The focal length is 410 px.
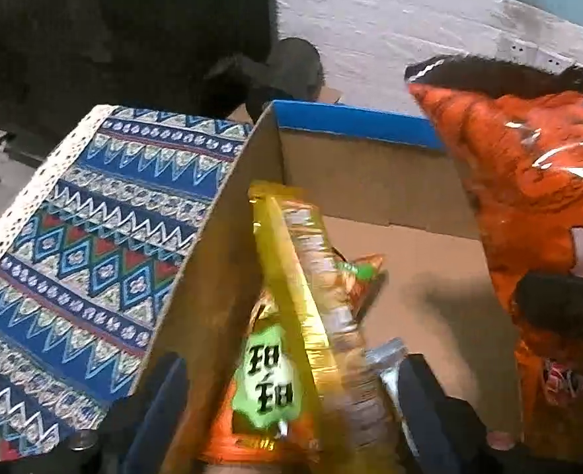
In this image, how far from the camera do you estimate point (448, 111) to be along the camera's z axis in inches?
5.05

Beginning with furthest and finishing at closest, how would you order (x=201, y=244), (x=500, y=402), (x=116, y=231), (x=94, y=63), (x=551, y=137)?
(x=94, y=63)
(x=116, y=231)
(x=500, y=402)
(x=201, y=244)
(x=551, y=137)

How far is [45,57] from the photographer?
49.5cm

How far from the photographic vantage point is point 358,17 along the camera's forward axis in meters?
0.789

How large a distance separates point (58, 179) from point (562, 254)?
0.444m

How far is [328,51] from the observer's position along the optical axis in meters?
0.884

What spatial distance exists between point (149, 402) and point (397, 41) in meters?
0.892

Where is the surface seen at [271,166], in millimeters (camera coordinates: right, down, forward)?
(-15, -51, 295)

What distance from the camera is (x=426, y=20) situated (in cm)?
73.1

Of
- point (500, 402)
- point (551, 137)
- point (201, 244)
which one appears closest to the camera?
point (551, 137)

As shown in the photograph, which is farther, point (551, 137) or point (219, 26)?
point (219, 26)

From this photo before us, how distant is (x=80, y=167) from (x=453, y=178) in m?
0.373

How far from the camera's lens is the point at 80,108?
0.583 m

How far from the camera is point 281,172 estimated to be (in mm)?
319

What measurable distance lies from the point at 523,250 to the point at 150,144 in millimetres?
386

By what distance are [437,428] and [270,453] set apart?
0.162m

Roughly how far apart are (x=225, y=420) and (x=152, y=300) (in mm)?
129

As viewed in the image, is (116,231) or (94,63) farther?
(94,63)

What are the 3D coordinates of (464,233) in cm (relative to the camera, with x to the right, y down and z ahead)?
(14.6, -0.4, 32.3)

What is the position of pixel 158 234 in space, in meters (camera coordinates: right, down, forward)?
(-0.120, -0.003, 0.353)

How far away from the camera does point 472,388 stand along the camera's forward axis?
0.817 feet

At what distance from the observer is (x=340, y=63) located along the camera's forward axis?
89.9 cm
